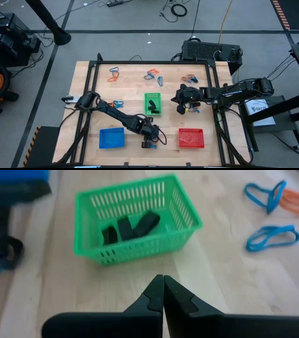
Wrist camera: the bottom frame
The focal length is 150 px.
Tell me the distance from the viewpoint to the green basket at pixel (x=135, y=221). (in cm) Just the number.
25.5
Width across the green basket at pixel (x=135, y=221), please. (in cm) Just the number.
15.0
